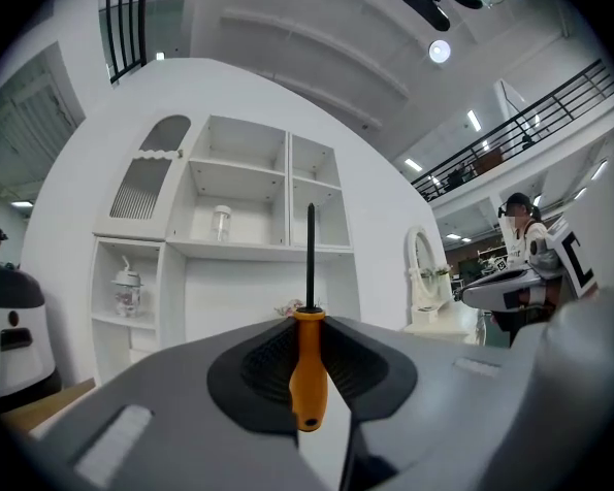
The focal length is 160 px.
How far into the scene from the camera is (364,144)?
145.4cm

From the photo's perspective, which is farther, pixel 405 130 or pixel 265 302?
pixel 405 130

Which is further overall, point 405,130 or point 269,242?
point 405,130

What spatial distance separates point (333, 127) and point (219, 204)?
1.33m

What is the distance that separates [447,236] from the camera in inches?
182.50

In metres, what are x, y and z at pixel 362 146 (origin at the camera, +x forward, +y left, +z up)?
(1.414, -0.580, 1.029)

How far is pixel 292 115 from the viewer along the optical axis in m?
1.09

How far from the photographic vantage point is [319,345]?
9.9cm

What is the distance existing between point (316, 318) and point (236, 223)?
2.289ft

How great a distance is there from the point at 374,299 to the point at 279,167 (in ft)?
3.04

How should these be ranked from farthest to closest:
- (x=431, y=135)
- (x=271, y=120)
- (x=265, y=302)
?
(x=431, y=135), (x=271, y=120), (x=265, y=302)

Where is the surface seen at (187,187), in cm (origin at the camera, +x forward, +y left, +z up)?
(48.1, 45.0, 22.0)

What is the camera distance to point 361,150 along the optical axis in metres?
1.37

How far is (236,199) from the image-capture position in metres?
0.72

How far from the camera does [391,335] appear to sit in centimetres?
7.2

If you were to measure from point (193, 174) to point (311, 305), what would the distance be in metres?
0.69

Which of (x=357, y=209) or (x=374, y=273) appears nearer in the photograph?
(x=374, y=273)

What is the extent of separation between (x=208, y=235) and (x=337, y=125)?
1.58m

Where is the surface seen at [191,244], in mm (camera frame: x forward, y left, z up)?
(404, 346, 2)

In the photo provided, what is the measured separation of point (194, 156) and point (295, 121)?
95.9cm

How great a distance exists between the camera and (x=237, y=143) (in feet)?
2.31

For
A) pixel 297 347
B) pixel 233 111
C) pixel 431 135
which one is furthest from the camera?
pixel 431 135

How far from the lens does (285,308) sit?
0.53m
